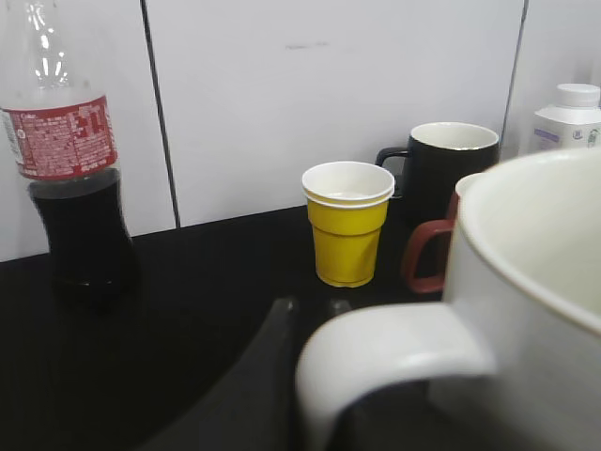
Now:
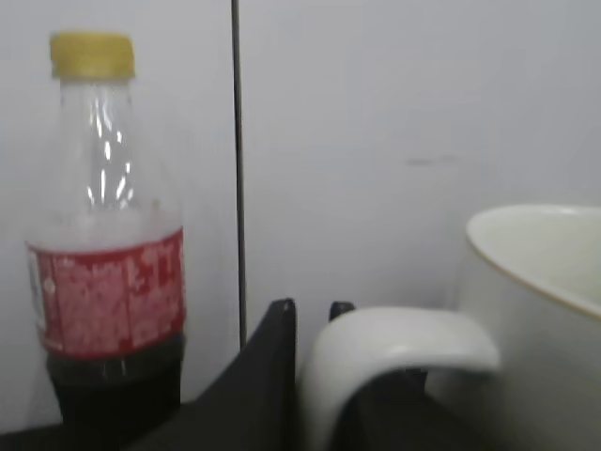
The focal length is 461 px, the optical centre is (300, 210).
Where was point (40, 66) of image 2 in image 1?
out of view
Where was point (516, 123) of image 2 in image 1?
[340, 59]
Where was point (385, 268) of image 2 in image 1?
[260, 173]
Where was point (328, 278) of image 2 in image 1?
[219, 184]
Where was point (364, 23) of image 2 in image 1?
out of view
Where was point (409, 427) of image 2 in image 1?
on the gripper
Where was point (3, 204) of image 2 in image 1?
out of view
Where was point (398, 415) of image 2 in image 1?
on the gripper
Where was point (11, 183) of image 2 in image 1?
out of view
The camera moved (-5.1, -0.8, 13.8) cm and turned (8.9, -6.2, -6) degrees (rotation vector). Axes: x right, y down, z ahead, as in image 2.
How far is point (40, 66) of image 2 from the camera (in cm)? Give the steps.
Match in image 1: out of view, so can't triangulate
Depth by eye ≈ 24.1 cm
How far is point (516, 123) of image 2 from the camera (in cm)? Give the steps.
Match in image 1: (340, 59)
Lens distortion: small
Corrected for the turn = (340, 59) rotated by (-8.9, 6.2, 6) degrees = (400, 141)
Parallax in x = 400 − 516 = -116 px
Pixels from centre = 400 − 300 = 100 px
Depth = (focal length × move right − pixels from centre × move ahead) ÷ parallax = (461 × (-5.1) − 100 × 13.8) ÷ (-116) = (-2351.1 − 1380) ÷ (-116) = -3731.1 ÷ (-116) = 32.2 cm
